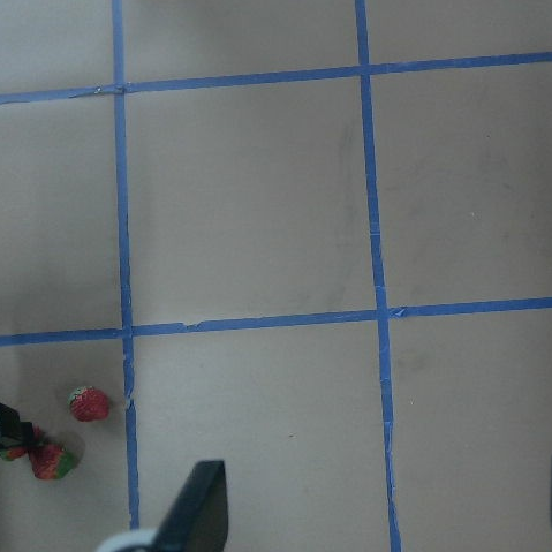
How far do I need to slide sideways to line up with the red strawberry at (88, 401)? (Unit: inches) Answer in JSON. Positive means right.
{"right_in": -9.7}
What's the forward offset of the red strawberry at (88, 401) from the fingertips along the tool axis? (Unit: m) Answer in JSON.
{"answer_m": 0.310}
